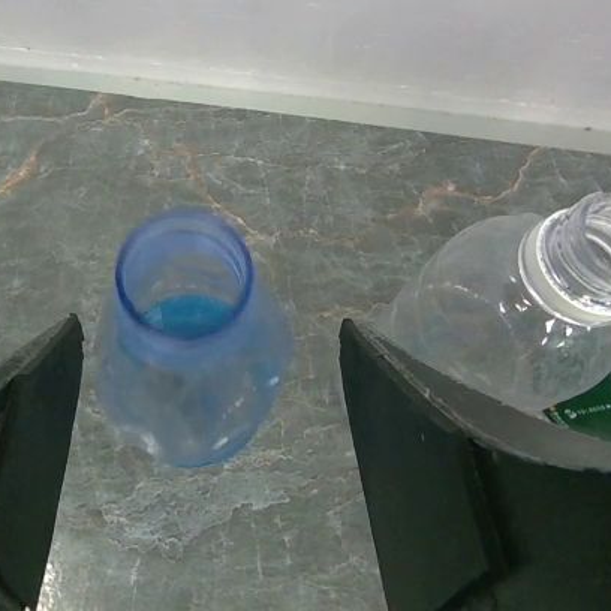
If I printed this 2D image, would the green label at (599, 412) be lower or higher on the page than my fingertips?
Lower
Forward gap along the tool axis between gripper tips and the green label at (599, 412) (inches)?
About 1.1 inches
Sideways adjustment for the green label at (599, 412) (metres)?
Right by 0.166 metres
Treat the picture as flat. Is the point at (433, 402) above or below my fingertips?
Below
